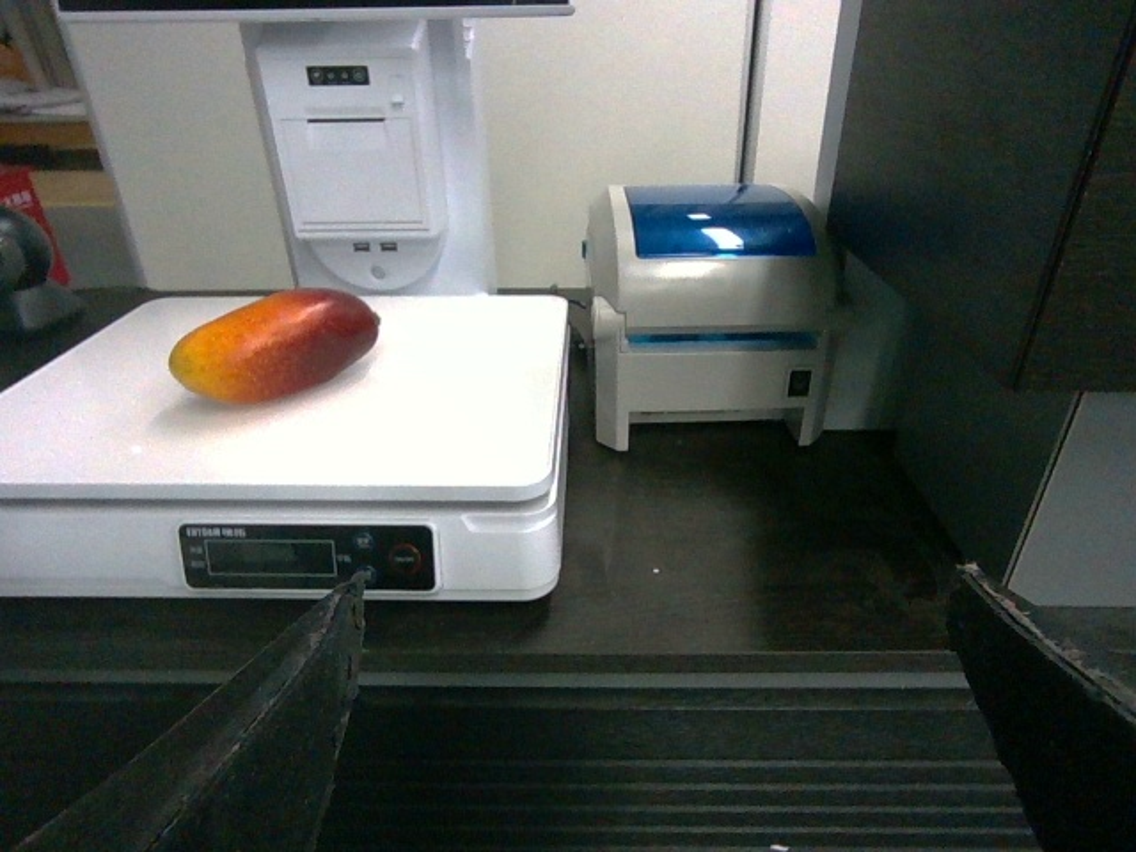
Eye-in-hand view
Before I pick it up, is the mango wider than 3 inches? Return a boolean. false
Measure longest side of the mango. A rough figure will do. Tell me briefly. The length of the mango is about 4 inches.
between the scale @ <435, 497> and the mango which is further from camera
Answer in a sentence. Comparing how far the scale @ <435, 497> and the mango are from the camera, the farther is the mango.
